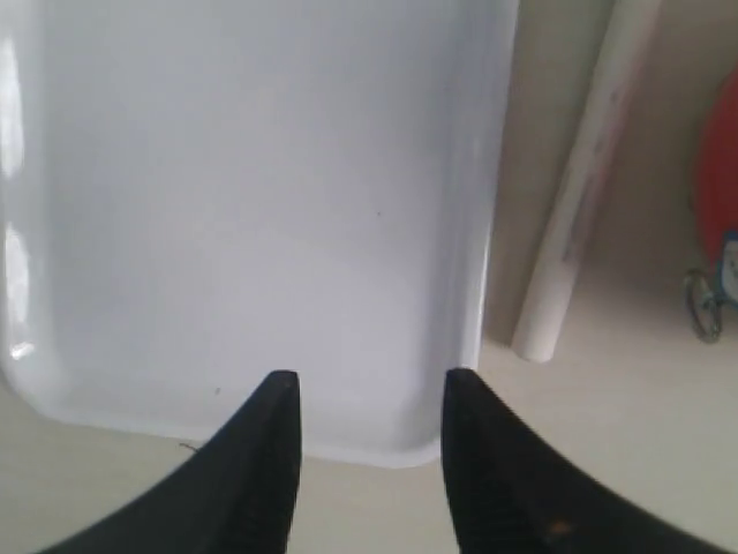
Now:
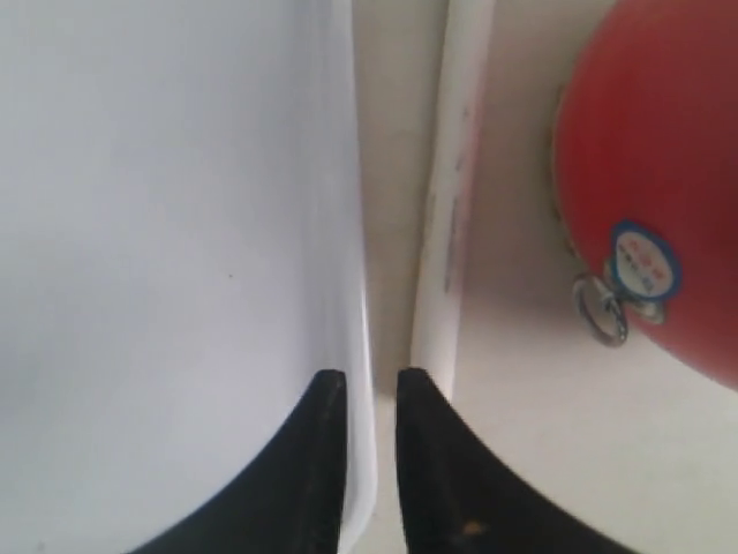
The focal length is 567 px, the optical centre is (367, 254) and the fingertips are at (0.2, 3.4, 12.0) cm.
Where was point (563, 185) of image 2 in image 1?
[697, 182]
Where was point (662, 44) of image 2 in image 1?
out of view
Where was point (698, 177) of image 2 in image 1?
out of view
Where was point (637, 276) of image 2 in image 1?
[736, 283]
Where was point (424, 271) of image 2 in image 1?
[547, 239]
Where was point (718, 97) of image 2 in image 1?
out of view
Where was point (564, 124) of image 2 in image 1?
[711, 123]
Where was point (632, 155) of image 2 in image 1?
out of view
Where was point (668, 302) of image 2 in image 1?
out of view
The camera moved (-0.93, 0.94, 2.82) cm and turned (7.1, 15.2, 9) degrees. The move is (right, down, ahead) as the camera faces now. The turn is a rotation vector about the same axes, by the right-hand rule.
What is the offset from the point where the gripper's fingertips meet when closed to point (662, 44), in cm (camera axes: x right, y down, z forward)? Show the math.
In image 1: out of view, so can't triangulate
Estimated depth ≈ 12.0 cm
Right of the camera = (x − centre x) × depth / focal length = (662 − 367) × 12.0 / 567 = 6.2 cm
Down from the camera = (y − centre y) × depth / focal length = (44 − 254) × 12.0 / 567 = -4.4 cm
From the fingertips = (right, down, depth) − fingertips = (6.2, -4.4, 12.0) − (0.2, 3.4, 12.0) = (6.0, -7.8, 0.0) cm
If I closed now, would that point be between the fingertips? no
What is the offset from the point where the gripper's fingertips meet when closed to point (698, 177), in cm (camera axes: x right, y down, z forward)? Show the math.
In image 1: out of view, so can't triangulate
Estimated depth ≈ 10.9 cm
Right of the camera = (x − centre x) × depth / focal length = (698 − 367) × 10.9 / 567 = 6.4 cm
Down from the camera = (y − centre y) × depth / focal length = (177 − 254) × 10.9 / 567 = -1.5 cm
From the fingertips = (right, down, depth) − fingertips = (6.4, -1.5, 10.9) − (0.2, 3.4, 12.0) = (6.2, -4.9, -1.1) cm
If I closed now, would that point be between the fingertips? no
